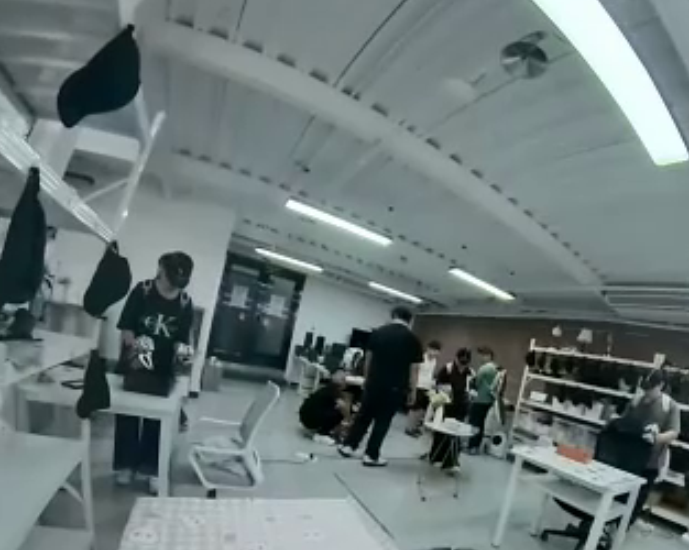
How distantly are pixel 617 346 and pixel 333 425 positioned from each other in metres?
3.813

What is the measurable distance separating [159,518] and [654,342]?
4755mm

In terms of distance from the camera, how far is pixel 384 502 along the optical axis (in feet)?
7.330

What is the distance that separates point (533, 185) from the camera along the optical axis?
8.553 ft

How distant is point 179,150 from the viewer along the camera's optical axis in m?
3.924

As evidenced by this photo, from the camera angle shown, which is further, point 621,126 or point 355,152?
point 355,152

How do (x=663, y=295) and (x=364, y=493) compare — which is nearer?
(x=364, y=493)

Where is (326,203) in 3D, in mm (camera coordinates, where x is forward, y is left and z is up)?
(4454, 229, 895)

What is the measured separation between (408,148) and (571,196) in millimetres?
1409

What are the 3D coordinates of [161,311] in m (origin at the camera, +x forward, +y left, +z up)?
(2.008, 1.089, -0.163)

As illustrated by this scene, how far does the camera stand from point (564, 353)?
12.282 ft

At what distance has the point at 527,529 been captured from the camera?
6.123 feet

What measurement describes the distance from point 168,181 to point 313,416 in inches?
133.52

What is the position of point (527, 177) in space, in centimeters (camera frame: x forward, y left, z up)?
(254.8, -142.1, 88.7)

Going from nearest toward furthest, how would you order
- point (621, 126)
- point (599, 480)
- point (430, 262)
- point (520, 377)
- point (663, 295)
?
point (599, 480)
point (621, 126)
point (663, 295)
point (520, 377)
point (430, 262)

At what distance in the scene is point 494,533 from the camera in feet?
5.911

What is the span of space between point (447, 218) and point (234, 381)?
428.3 centimetres

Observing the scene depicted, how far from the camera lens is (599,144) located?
1856 mm

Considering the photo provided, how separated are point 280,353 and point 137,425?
3.602 metres

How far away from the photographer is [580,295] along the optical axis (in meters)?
3.899

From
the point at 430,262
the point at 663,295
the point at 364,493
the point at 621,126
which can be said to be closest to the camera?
the point at 621,126

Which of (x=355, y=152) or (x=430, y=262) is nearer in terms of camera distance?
(x=355, y=152)

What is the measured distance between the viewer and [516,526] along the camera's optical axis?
6.240ft
